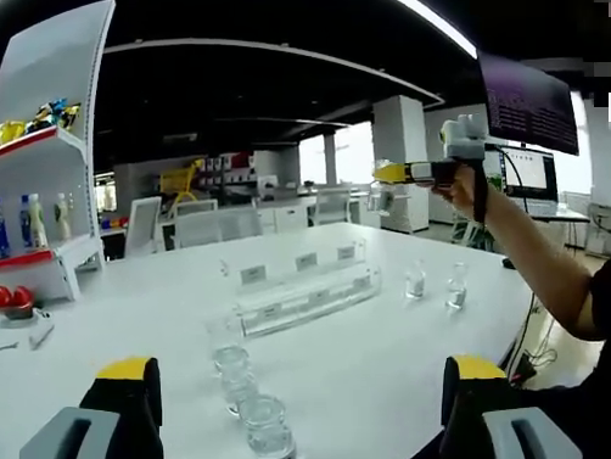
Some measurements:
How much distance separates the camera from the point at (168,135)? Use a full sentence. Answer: The estimated depth of the point at (168,135) from the camera is 190.3 inches.
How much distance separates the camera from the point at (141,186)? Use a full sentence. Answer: The estimated depth of the point at (141,186) from the camera is 185.9 inches.
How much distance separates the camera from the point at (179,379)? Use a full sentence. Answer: The estimated depth of the point at (179,379) from the camera is 12.1 inches.
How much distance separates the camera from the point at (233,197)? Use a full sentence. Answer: The estimated depth of the point at (233,197) from the camera is 219.8 inches.
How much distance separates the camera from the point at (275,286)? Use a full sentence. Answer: The estimated depth of the point at (275,286) from the camera is 19.8 inches.
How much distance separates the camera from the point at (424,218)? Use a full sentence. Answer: The estimated depth of the point at (424,218) from the camera is 179.8 inches.
